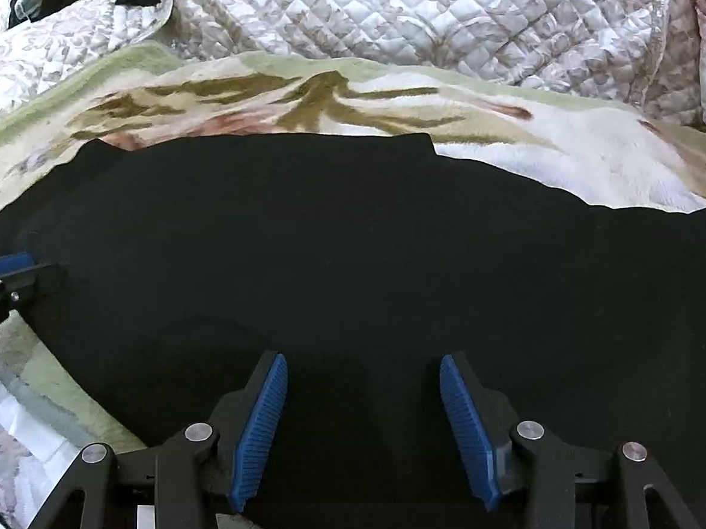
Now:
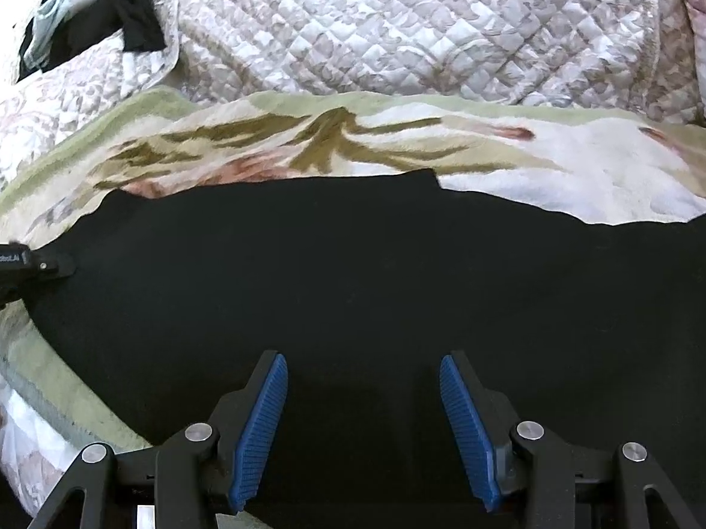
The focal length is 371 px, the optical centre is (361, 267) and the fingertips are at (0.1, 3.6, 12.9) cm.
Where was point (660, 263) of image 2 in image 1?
[660, 251]
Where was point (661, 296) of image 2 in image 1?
[661, 284]
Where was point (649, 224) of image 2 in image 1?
[650, 211]
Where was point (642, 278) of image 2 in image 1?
[642, 264]
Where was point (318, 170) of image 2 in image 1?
[306, 129]
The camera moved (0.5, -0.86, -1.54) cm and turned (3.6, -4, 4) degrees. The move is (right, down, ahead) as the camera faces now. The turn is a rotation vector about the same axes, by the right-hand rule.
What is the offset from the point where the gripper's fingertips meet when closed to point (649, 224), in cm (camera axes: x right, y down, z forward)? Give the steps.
Match in image 1: (650, 211)
Lens distortion: significant, but it mostly cancels in the depth
With the camera's turn undone = (650, 211) rotated by (-3.6, 4, -4) degrees = (687, 210)
Parallax in x = 687 - 649 = 38 px
Pixels from centre = 687 - 361 = 326 px
Depth = (focal length * move right - pixels from centre * move ahead) / parallax = (371 * 0.5 - 326 * (-1.54)) / 38 = (185.5 - (-502.04)) / 38 = 687.54 / 38 = 18.1 cm
Right of the camera: about 18.2 cm
Down from the camera: about -2.7 cm
Offset = (right, down, depth) - fingertips = (18.2, -2.7, 18.1) - (0.1, 3.6, 12.9) = (18.1, -6.3, 5.2) cm
Between the fingers? no
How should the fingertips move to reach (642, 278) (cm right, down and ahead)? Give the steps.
Match in image 1: (642, 264)
Lens distortion: significant, but it mostly cancels in the depth
With the camera's turn undone = (642, 264) rotated by (-3.6, 4, -4) degrees = (685, 266)
Parallax in x = 685 - 642 = 43 px
Pixels from centre = 685 - 361 = 324 px
Depth = (focal length * move right - pixels from centre * move ahead) / parallax = (371 * 0.5 - 324 * (-1.54)) / 43 = (185.5 - (-498.96)) / 43 = 684.46 / 43 = 15.9 cm
Right of the camera: about 15.3 cm
Down from the camera: about 0.6 cm
Offset = (right, down, depth) - fingertips = (15.3, 0.6, 15.9) - (0.1, 3.6, 12.9) = (15.2, -3.0, 3.0) cm
Between the fingers? no
